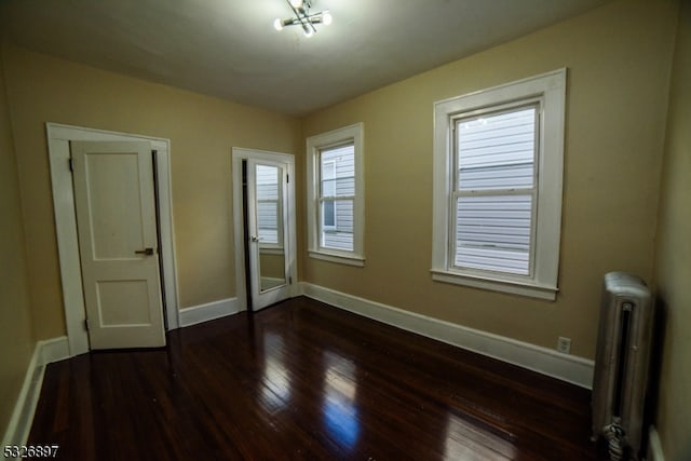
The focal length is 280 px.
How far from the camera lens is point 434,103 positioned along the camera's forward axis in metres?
2.73

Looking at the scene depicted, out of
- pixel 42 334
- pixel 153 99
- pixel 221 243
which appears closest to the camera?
pixel 42 334

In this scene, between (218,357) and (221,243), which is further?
(221,243)

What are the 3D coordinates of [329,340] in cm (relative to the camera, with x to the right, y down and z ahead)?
(-16, 112, 287)

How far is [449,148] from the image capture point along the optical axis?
2.70 m

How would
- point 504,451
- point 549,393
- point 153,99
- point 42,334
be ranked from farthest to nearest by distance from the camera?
point 153,99 > point 42,334 > point 549,393 > point 504,451

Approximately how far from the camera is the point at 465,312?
8.73 feet

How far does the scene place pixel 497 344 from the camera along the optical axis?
2471 mm

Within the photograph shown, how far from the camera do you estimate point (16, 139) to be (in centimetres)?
230

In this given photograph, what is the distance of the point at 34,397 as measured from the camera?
1.95 metres

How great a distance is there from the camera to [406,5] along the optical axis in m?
1.87

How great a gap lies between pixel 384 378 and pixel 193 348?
185 cm

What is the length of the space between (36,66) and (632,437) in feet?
15.9

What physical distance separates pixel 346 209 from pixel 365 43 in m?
1.92

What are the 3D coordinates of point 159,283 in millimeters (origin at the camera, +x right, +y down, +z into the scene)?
(-1834, 521, 2775)

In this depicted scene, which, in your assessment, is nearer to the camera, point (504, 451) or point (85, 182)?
point (504, 451)

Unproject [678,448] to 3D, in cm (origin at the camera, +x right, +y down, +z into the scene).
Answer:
(134, 88, 113)

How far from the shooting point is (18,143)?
2.31 m

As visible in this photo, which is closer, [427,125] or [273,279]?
[427,125]

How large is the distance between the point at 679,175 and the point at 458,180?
1432mm

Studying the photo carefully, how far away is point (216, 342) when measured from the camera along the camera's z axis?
2.83 meters

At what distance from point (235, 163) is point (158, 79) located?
1106 mm

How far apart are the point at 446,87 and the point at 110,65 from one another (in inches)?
122
